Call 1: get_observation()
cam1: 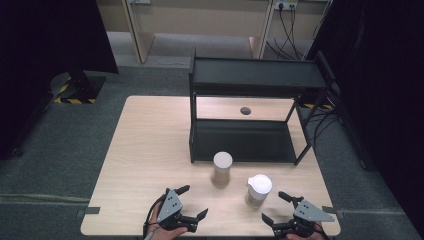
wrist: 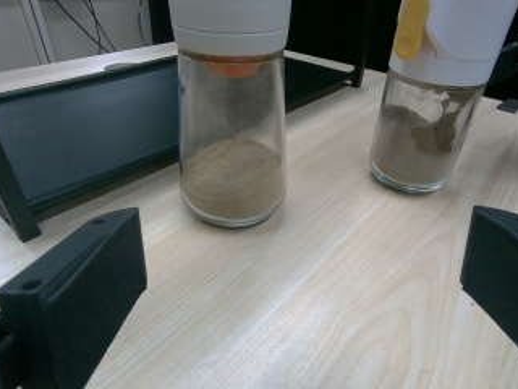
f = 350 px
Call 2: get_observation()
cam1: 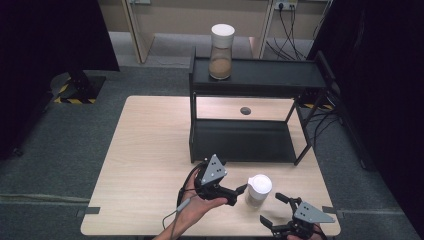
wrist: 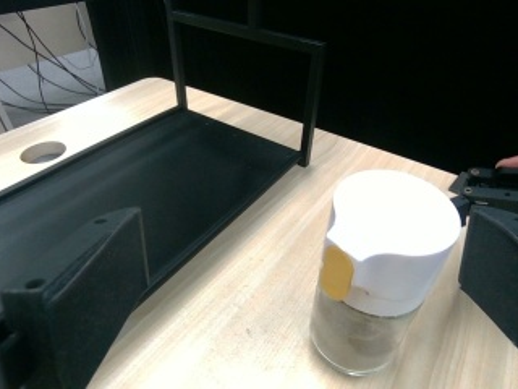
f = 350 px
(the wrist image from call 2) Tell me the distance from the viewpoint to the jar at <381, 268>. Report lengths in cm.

15.5 cm

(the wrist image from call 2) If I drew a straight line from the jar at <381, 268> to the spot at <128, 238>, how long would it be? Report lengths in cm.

11.3 cm

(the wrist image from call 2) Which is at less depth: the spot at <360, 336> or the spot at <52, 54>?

the spot at <360, 336>

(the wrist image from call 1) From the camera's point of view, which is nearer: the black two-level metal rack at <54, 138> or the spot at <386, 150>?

the spot at <386, 150>

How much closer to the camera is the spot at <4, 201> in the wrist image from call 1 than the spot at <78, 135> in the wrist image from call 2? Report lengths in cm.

30.0 cm

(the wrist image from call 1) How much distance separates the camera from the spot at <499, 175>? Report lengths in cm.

27.3 cm

